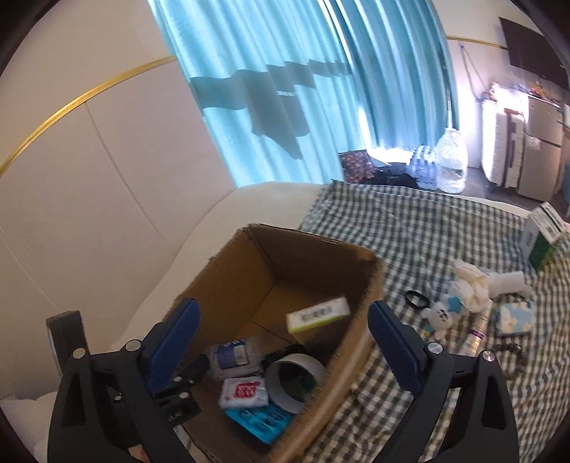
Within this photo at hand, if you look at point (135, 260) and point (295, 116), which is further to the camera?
point (295, 116)

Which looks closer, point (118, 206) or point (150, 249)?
point (118, 206)

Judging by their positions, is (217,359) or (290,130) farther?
(290,130)

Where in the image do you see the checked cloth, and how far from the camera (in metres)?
[410,231], 0.387 metres

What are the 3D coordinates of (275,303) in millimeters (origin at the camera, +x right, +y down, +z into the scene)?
(-18, 121, 395)

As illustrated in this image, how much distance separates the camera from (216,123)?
764mm

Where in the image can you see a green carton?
[542, 242]

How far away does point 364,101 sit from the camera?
5.353ft

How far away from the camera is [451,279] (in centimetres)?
29.1

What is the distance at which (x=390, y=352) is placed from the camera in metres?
0.08

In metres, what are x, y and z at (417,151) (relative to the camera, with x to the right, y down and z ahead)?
(1.036, -0.685, 1.403)

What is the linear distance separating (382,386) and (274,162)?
0.97 m

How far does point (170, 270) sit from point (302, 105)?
108.6cm

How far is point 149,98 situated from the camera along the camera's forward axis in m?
0.45

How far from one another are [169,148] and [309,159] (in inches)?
30.88

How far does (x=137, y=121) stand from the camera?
1.476 feet

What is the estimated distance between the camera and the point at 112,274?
47.5 centimetres

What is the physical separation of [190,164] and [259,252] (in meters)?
0.44

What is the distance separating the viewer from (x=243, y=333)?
0.37 metres
